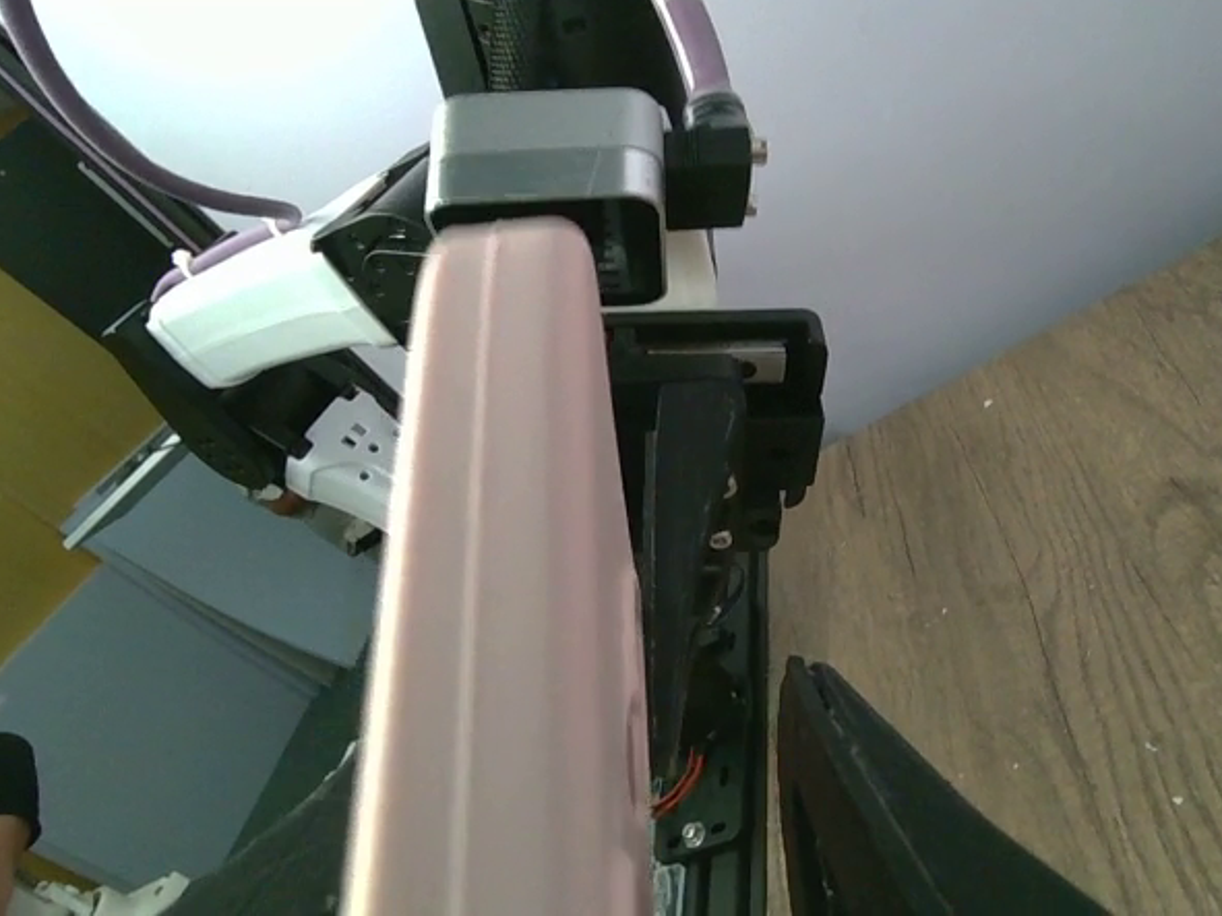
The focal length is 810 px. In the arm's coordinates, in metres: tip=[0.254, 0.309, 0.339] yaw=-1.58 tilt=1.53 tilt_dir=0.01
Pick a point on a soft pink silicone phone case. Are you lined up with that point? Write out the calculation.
Soft pink silicone phone case: pixel (532, 621)
Spot straight below the gripper: below the image
Gap right in the image: about 0.014 m
Gap up in the image: about -0.024 m (as if seen from straight overhead; perspective puts the point's pixel above the landing spot)
Image right, in the arm's axes = (cos(yaw), sin(yaw)) = (cos(-1.58), sin(-1.58)) = (-0.009, -1.000)
Image up, in the arm's axes = (-sin(yaw), cos(yaw)) = (1.000, -0.009)
Move = gap right * image right + gap up * image up = 0.014 * (-0.009, -1.000) + (-0.024) * (1.000, -0.009) = (-0.024, -0.014) m
New position = tip + move = (0.254, 0.309) + (-0.024, -0.014) = (0.230, 0.295) m
Distance to move = sqrt((-0.024)^2 + (-0.014)^2) = 0.028 m
Lined up (within 0.02 m)? 0.028 >= 0.02, so no
